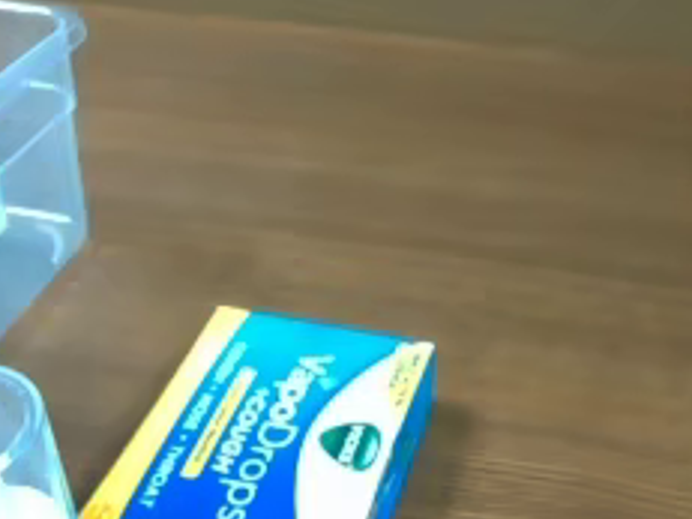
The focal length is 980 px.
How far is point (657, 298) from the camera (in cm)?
41.6
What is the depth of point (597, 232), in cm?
45.5
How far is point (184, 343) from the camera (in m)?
0.38
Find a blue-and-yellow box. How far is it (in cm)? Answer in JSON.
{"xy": [241, 502], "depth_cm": 27.7}
